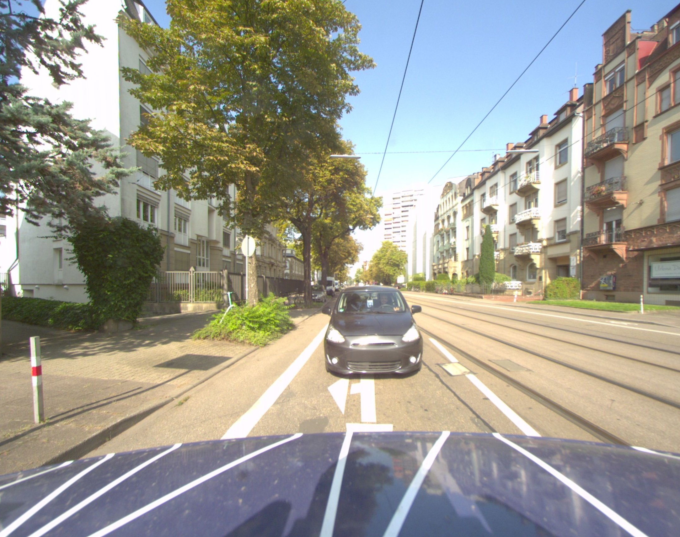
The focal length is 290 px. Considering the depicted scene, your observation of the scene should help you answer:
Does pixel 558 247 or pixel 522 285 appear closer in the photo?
pixel 558 247

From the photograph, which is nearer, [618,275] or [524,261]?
[618,275]

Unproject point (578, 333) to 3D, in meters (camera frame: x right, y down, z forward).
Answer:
(7.82, 2.13, 8.95)

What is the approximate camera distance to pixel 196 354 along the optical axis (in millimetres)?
6728

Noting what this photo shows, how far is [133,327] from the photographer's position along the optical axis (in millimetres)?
8678

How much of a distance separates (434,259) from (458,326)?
55.0 meters

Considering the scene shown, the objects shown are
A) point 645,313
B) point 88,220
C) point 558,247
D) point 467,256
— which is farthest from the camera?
point 467,256

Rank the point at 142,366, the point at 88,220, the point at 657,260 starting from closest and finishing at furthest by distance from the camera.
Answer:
the point at 88,220
the point at 142,366
the point at 657,260

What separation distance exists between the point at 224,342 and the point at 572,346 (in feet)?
29.5

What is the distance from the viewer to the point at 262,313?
27.9ft

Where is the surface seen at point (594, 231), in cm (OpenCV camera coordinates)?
(2002, -282, 2202)

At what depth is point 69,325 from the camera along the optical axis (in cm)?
849

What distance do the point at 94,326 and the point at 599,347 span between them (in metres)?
13.2

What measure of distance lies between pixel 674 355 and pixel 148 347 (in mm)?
12457

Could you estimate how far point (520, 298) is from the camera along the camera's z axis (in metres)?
26.6

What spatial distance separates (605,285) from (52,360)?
1156 inches

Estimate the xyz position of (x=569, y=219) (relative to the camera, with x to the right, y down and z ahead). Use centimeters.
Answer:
(2013, -421, 2470)

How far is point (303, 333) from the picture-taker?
981cm

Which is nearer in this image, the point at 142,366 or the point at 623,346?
the point at 142,366

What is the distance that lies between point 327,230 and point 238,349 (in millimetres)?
21023

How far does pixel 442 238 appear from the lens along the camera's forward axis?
56985 mm

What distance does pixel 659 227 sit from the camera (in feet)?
56.6

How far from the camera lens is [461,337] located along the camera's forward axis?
26.7 feet
